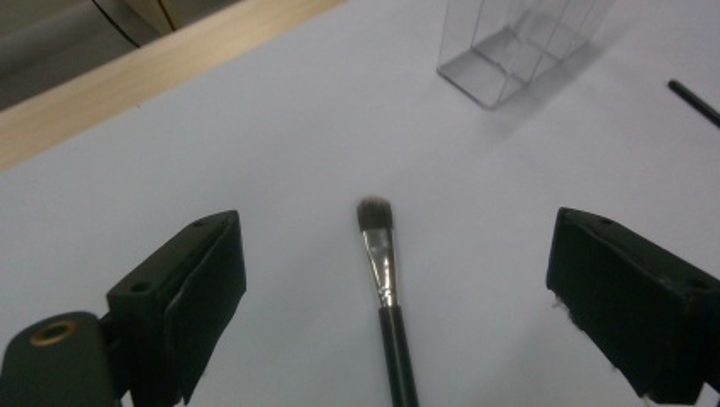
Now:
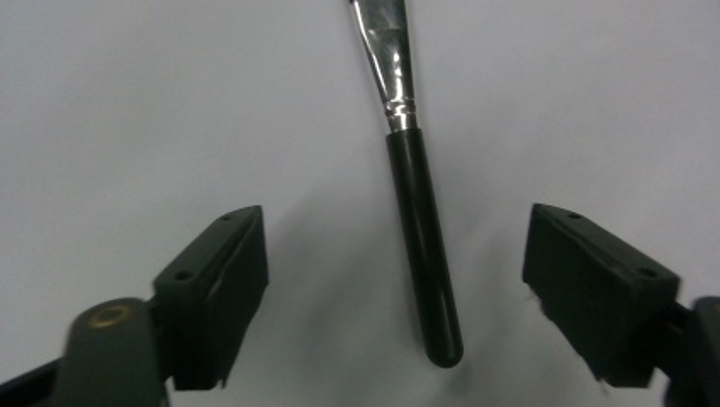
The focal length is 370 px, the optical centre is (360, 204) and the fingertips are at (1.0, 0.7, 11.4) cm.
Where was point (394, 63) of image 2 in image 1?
[385, 266]
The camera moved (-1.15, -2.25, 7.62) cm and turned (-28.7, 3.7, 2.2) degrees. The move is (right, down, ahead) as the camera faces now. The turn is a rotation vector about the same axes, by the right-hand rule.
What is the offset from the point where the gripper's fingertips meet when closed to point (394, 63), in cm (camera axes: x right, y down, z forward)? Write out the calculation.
Same point in image 1: (385, 266)
Lens distortion: small
Corrected for the turn = (385, 266) rotated by (28.7, -3.7, -2.2) degrees = (360, 75)
Parallax in x = 360 - 394 = -34 px
Pixels from centre = 360 - 360 = 0 px
Depth = (focal length * move right - pixels from centre * move ahead) / parallax = (370 * (-1.15) - 0 * 7.62) / (-34) = (-425.5 - 0) / (-34) = -425.5 / (-34) = 12.5 cm
Right of the camera = (x - centre x) * depth / focal length = (394 - 360) * 12.5 / 370 = 1.1 cm
Down from the camera = (y - centre y) * depth / focal length = (63 - 204) * 12.5 / 370 = -4.8 cm
Offset = (right, down, depth) - fingertips = (1.1, -4.8, 12.5) - (1.0, 0.7, 11.4) = (0.1, -5.5, 1.1) cm
Between the fingers? no
